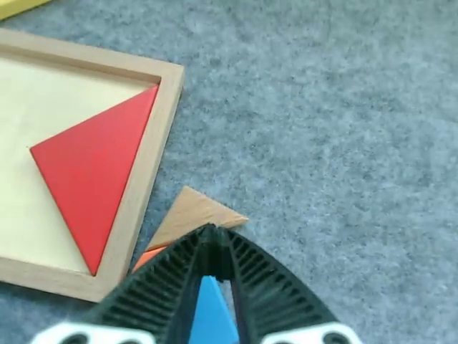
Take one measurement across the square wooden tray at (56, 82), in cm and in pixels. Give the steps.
Real size ≈ 12.1 cm
Edge pixels: (44, 290), (93, 47)
Apparent size = √((93 − 44)² + (290 − 47)²) = 248 px
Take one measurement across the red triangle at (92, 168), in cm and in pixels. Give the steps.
Real size ≈ 4.8 cm
Edge pixels: (31, 148), (126, 180)
Apparent size = √((126 − 31)² + (180 − 148)²) = 100 px
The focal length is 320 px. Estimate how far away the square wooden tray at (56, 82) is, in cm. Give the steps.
Depth = focal length × real size / apparent size = 320 × 12.1 / 248 = 15.6 cm
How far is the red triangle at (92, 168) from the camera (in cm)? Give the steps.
Depth = focal length × real size / apparent size = 320 × 4.8 / 100 = 15.4 cm
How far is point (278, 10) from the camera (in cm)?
19.7
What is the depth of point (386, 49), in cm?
19.2
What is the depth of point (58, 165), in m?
0.150
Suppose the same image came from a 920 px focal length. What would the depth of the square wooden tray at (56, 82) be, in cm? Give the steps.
Depth = focal length × real size / apparent size = 920 × 12.1 / 248 = 44.9 cm
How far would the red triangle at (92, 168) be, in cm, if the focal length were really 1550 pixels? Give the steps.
Depth = focal length × real size / apparent size = 1550 × 4.8 / 100 = 74.4 cm
